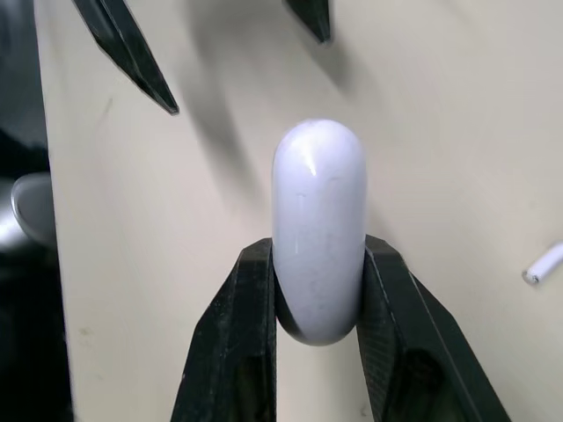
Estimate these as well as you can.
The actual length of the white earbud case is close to 5 centimeters.
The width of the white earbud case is 2 centimeters.
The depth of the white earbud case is 7 centimeters.
